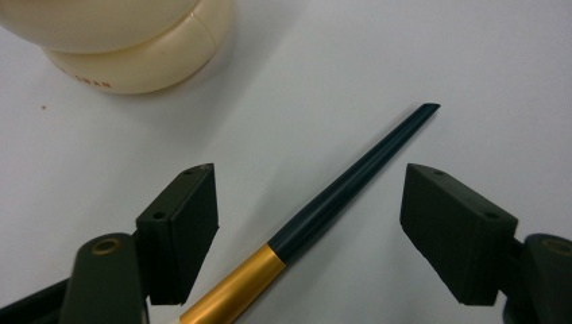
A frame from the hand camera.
Operator: From this vantage point, how far off is the spot at pixel (x=131, y=185)?
Robot: around 14.5cm
Operator: What's the straight distance from the spot at pixel (x=166, y=141) over to the dark brush at pixel (x=351, y=182)?
Robot: around 9.5cm
Operator: What distance is the dark brush at pixel (x=351, y=182) from the camera at?
Robot: around 13.0cm
Operator: Tell me: the spot at pixel (x=529, y=18) or the spot at pixel (x=66, y=14), which is nearer the camera?
Robot: the spot at pixel (x=66, y=14)
Operator: What distance separates the spot at pixel (x=458, y=157) from the camera?
Robot: around 13.7cm
Operator: Is the camera closer to the spot at pixel (x=433, y=208) than to the spot at pixel (x=278, y=84)?
Robot: yes
Operator: Report the depth value at the spot at pixel (x=166, y=141).
Robot: around 15.0cm
Operator: Using depth, how far is the spot at pixel (x=66, y=14) from the spot at pixel (x=131, y=185)?
Robot: around 7.7cm
